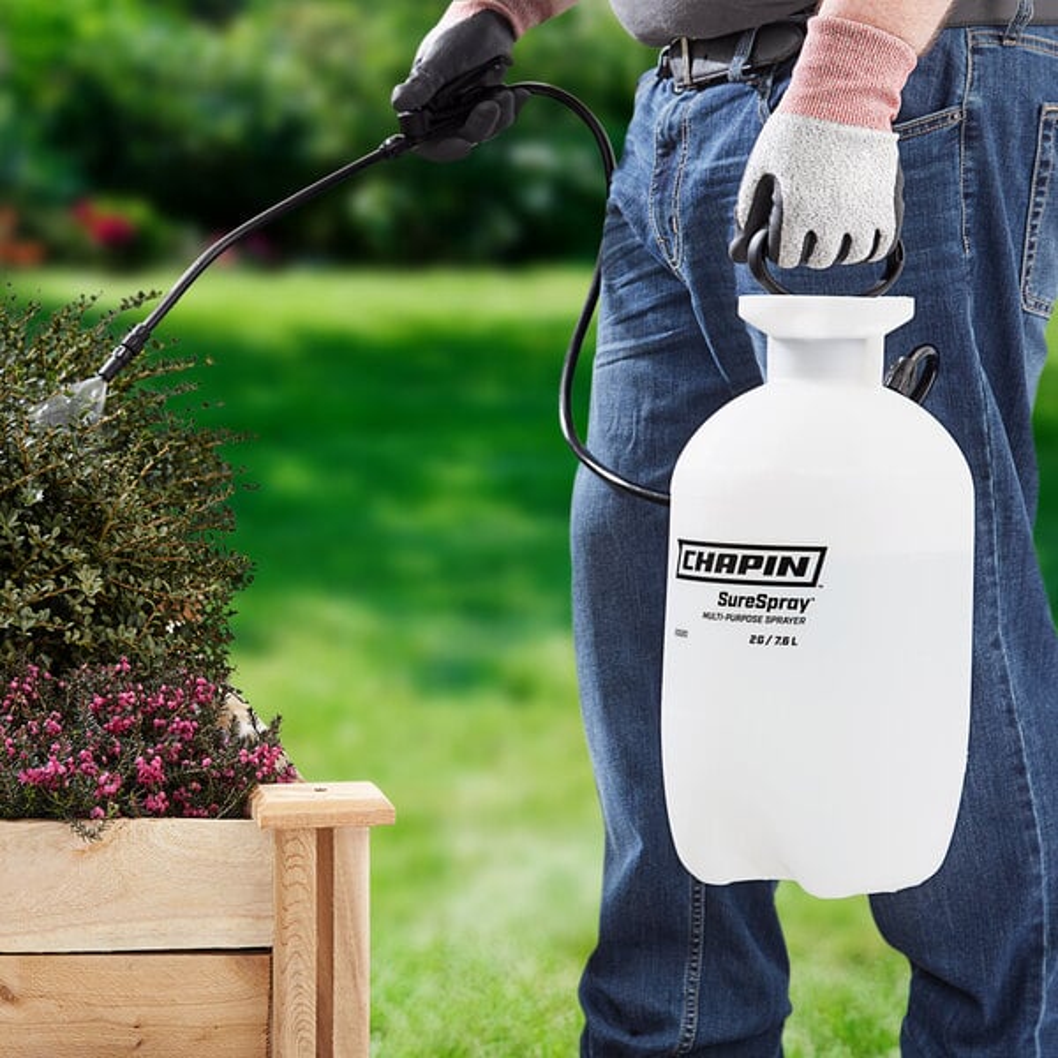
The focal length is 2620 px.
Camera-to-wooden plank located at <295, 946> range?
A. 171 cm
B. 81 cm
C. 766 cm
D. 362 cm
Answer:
A. 171 cm
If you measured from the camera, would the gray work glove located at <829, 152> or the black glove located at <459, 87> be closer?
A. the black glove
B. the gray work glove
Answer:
B. the gray work glove
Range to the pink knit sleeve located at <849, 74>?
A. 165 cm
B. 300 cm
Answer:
A. 165 cm
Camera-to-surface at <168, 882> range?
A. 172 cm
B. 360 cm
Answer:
A. 172 cm
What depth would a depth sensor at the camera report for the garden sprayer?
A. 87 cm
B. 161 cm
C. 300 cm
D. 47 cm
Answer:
B. 161 cm
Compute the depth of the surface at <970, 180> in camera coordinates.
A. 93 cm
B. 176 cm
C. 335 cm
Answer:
B. 176 cm
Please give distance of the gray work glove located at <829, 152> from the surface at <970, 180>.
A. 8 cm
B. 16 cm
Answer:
B. 16 cm
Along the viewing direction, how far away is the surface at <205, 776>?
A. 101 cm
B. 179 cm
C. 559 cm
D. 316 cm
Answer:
B. 179 cm
